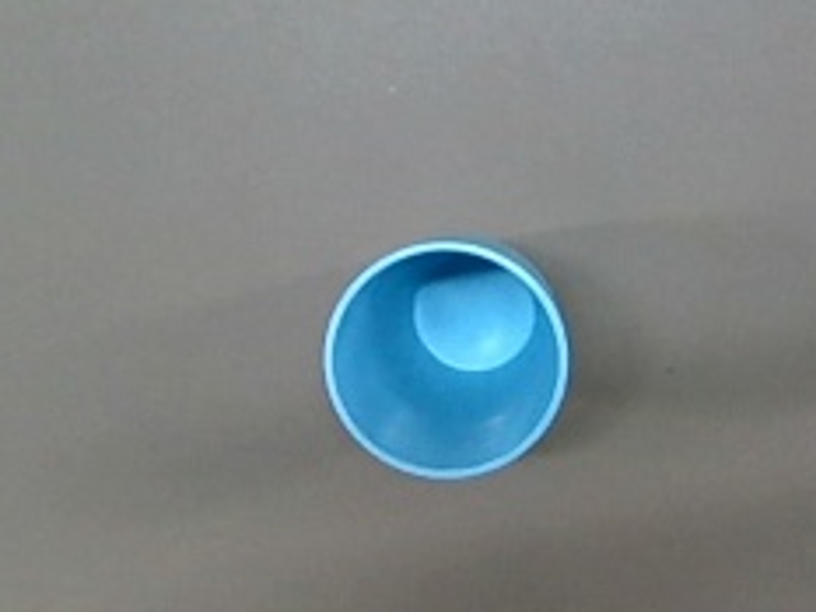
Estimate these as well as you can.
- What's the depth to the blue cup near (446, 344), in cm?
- Approximately 54.2 centimetres.
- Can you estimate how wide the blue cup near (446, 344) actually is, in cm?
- Approximately 9.0 centimetres.
